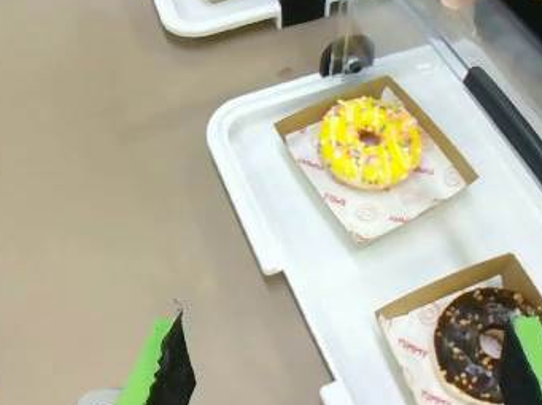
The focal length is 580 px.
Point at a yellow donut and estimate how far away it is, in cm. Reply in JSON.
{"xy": [369, 138], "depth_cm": 51.1}
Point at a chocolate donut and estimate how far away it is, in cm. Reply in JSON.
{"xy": [482, 310], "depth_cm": 42.2}
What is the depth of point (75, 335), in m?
0.423
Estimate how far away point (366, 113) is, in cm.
52.1
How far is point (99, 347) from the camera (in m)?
0.420
